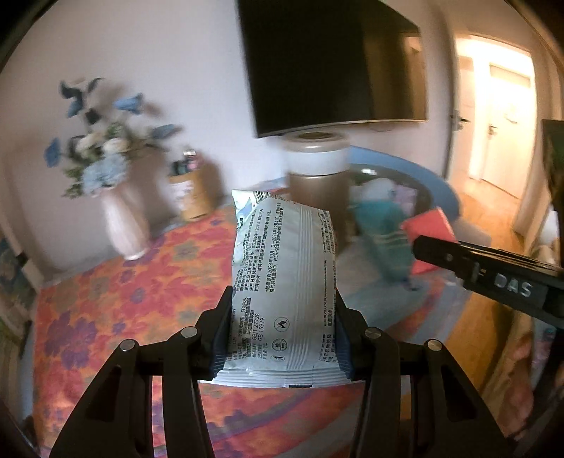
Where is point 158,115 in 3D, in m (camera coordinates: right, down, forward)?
(-0.282, -0.280, 0.391)

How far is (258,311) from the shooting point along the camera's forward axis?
0.092 metres

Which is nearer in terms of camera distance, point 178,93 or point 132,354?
point 132,354

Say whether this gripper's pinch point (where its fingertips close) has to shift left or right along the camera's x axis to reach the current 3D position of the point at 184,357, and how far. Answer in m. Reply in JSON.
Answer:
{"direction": "left", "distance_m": 0.032}

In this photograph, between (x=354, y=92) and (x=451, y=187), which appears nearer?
(x=451, y=187)

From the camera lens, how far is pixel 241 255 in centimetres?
11.3

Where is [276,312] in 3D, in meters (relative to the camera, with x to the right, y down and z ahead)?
(-0.001, 0.034, 0.092)

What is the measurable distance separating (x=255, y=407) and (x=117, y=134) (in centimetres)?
50.4

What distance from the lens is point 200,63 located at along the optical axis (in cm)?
37.3

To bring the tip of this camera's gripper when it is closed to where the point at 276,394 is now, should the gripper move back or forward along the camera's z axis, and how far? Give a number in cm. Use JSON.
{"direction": "forward", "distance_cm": 5.1}

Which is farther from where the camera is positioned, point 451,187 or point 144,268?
point 451,187

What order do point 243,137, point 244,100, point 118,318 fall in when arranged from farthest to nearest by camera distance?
1. point 243,137
2. point 244,100
3. point 118,318

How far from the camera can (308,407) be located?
165mm

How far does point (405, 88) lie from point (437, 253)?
0.907 metres

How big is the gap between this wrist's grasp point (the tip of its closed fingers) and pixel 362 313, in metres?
0.109

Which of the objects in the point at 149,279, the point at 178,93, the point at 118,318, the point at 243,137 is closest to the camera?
the point at 118,318

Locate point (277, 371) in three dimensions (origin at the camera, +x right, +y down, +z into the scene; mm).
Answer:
(-1, 66, 91)

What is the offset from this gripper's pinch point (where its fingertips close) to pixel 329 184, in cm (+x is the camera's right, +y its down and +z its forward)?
(4.7, -8.3, 6.8)

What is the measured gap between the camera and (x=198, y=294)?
12.09 inches

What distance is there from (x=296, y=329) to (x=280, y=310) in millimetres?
11

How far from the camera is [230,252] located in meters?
0.382

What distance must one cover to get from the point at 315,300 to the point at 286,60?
530 mm

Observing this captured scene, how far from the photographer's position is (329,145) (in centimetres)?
17.7

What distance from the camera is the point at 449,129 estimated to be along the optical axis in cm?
122.6

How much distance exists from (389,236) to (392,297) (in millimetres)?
85

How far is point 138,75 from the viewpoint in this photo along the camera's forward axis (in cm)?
31.0

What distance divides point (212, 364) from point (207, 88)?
1.831 ft
